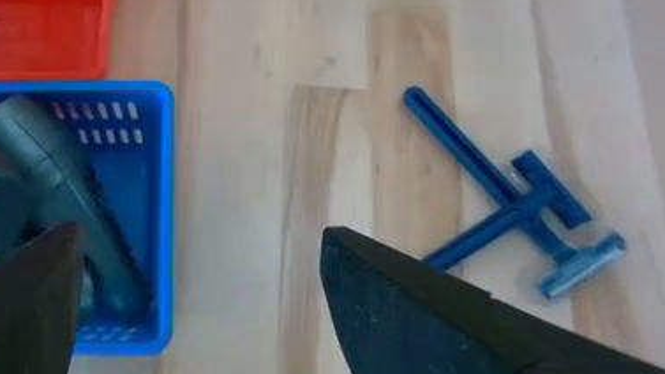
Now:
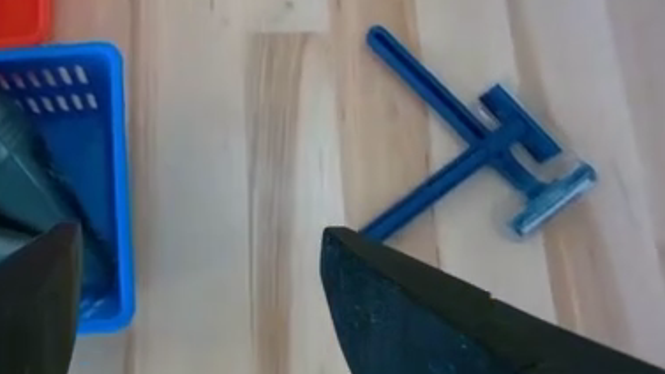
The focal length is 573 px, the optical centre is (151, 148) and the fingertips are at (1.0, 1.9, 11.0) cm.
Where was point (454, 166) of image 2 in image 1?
[484, 226]
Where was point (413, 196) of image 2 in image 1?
[442, 252]
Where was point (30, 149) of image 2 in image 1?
[82, 176]
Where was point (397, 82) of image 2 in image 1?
[431, 141]
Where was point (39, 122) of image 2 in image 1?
[90, 152]
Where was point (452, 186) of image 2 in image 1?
[481, 245]
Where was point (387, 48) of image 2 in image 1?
[423, 108]
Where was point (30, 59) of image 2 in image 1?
[87, 92]
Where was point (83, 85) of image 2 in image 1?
[133, 120]
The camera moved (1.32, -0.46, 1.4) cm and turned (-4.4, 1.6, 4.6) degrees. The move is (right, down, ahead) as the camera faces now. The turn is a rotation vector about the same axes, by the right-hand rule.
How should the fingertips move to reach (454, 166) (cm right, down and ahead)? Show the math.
Same point in image 1: (484, 226)
Lens distortion: small, but the shift is too small to rely on once the turn is undone
Depth by eye ≈ 27.4 cm
Right of the camera = (x - centre x) · depth / focal length = (454 - 151) · 27.4 / 573 = 14.5 cm
Down from the camera = (y - centre y) · depth / focal length = (166 - 148) · 27.4 / 573 = 0.9 cm
Offset = (right, down, depth) - fingertips = (14.5, 0.9, 27.4) - (1.0, 1.9, 11.0) = (13.5, -1.0, 16.4) cm
Between the fingers? no
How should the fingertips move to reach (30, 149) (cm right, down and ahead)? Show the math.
Same point in image 1: (82, 176)
Lens distortion: small
With the camera's turn undone = (82, 176) rotated by (4.4, -1.6, -4.6) degrees = (67, 138)
Shift in x = 67 - 30 = 37 px
Pixels from centre = 67 - 151 = -84 px
Depth = (focal length · move right - pixels from centre · move ahead) / shift = (573 · 1.32 - (-84) · 1.4) / 37 = (756.36 - (-117.6)) / 37 = 873.96 / 37 = 23.6 cm
Right of the camera = (x - centre x) · depth / focal length = (30 - 151) · 23.6 / 573 = -5.0 cm
Down from the camera = (y - centre y) · depth / focal length = (149 - 148) · 23.6 / 573 = 0.0 cm
Offset = (right, down, depth) - fingertips = (-5.0, 0.0, 23.6) - (1.0, 1.9, 11.0) = (-6.0, -1.9, 12.6) cm
Between the fingers? no
